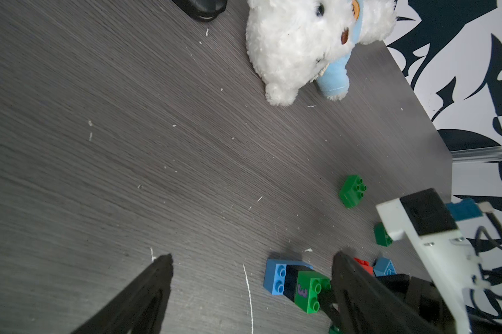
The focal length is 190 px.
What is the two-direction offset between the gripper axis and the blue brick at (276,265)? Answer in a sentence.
You'd move 1.2 inches to the right and 4.6 inches down.
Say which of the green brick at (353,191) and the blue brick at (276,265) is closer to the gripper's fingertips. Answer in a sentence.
The blue brick is closer.
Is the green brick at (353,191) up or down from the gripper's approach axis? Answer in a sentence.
Go down.
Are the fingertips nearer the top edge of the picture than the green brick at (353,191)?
No.
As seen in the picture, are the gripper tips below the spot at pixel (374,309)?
No.
